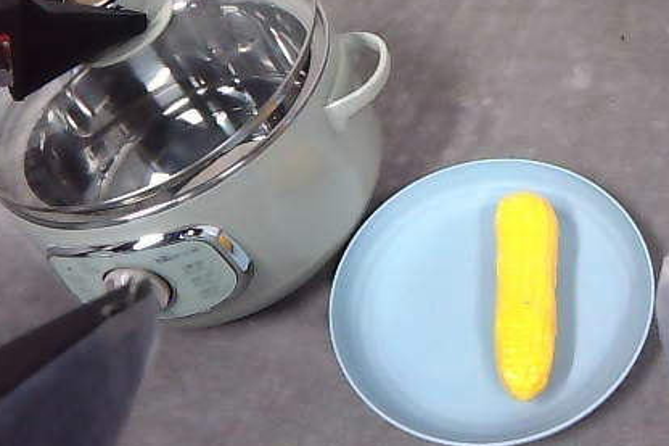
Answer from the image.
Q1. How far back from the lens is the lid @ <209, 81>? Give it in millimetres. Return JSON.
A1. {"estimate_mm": 559}

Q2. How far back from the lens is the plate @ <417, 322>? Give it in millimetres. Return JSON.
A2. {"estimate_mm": 456}

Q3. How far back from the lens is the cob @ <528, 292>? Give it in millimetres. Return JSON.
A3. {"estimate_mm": 415}

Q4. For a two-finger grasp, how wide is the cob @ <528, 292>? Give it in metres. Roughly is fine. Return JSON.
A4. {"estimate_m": 0.03}

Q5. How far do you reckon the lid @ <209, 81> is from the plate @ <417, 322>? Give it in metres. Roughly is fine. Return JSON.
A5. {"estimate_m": 0.25}

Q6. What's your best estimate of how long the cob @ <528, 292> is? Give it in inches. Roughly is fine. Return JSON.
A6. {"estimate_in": 5}

